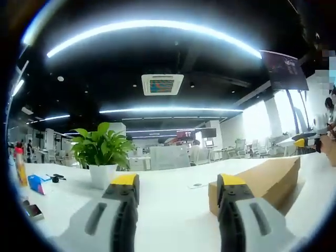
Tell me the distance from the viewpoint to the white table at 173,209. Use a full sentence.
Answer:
The camera sees the white table at 173,209 at a depth of 26.8 centimeters.
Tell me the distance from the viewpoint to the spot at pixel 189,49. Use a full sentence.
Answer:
The camera sees the spot at pixel 189,49 at a depth of 176.1 centimeters.
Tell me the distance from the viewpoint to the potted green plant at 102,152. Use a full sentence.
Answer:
The camera sees the potted green plant at 102,152 at a depth of 34.8 centimeters.
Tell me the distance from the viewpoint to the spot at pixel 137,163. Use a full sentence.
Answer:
The camera sees the spot at pixel 137,163 at a depth of 280.0 centimeters.
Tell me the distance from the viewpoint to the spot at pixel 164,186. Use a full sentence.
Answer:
The camera sees the spot at pixel 164,186 at a depth of 52.0 centimeters.
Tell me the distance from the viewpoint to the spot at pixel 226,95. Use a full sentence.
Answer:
The camera sees the spot at pixel 226,95 at a depth of 373.7 centimeters.
